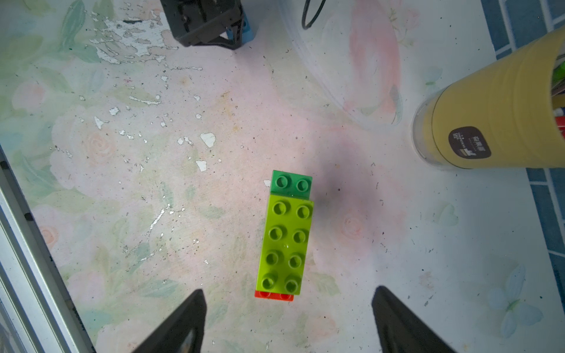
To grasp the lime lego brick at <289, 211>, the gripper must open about 3.4 centimetres.
